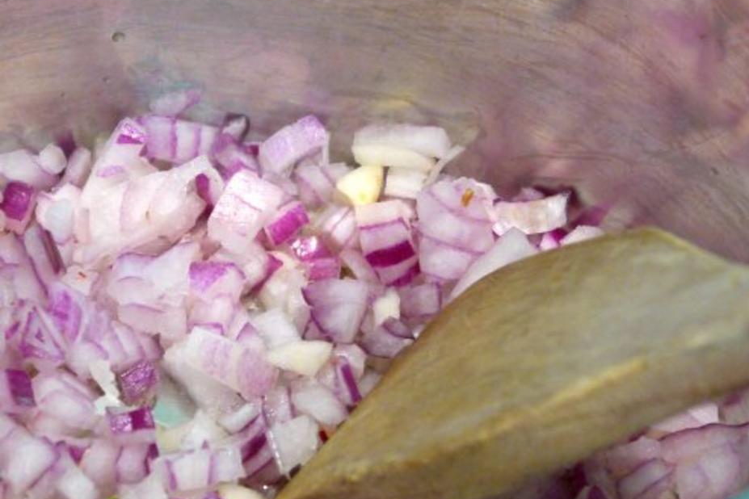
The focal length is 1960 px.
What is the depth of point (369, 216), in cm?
32.5
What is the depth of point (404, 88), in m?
0.33
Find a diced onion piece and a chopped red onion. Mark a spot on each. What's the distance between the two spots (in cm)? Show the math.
Diced onion piece: pixel (404, 138), depth ≈ 33.3 cm
Chopped red onion: pixel (716, 462), depth ≈ 29.4 cm
Difference in the image plane ≈ 7.0 cm
Depth difference = 33.3 - 29.4 = 3.9 cm
Distance = √(difference in the image plane² + depth difference²) = √(7.0² + 3.9²) = 8.0 cm
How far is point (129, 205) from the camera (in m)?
0.32
